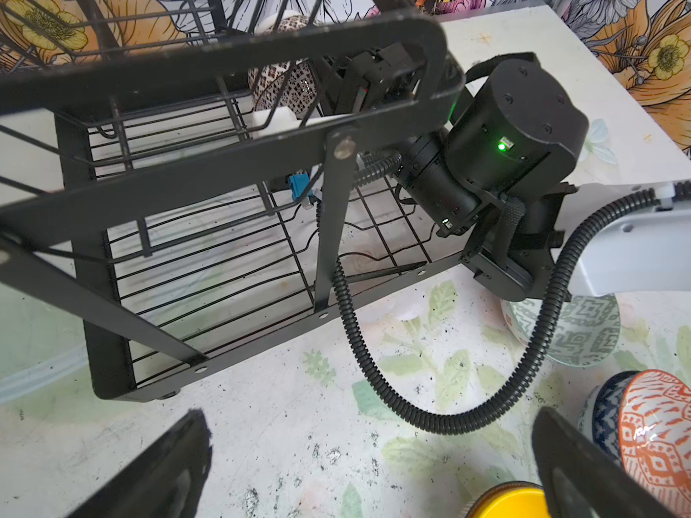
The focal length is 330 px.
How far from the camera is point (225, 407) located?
29.9 cm

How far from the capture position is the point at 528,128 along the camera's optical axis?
0.555 ft

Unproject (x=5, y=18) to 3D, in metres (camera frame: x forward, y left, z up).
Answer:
(0.365, 0.355, 0.237)

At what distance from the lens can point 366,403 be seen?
309 millimetres

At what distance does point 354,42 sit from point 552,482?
0.122 meters

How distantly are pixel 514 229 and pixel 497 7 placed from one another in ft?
2.002

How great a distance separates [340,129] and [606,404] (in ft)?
1.027

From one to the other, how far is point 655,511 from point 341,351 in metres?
0.274

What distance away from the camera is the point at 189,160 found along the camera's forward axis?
98mm

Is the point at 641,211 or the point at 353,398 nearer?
the point at 641,211

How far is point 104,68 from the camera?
7.0 cm

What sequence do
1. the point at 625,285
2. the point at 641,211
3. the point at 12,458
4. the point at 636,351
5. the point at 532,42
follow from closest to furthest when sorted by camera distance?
the point at 641,211, the point at 625,285, the point at 12,458, the point at 636,351, the point at 532,42

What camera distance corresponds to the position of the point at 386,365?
1.058 ft

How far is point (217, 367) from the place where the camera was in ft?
0.955

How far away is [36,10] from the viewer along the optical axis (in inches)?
14.48

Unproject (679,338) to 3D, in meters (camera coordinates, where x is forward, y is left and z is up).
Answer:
(0.364, -0.397, -0.088)

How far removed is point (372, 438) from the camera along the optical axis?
299 mm

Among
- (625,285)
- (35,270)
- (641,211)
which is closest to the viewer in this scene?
(35,270)

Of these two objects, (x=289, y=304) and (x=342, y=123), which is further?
(x=289, y=304)

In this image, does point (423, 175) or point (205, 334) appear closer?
point (423, 175)

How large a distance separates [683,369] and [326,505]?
411mm

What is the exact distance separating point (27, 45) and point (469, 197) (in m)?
0.509

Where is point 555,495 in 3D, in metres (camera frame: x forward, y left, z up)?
(0.086, -0.056, -0.058)
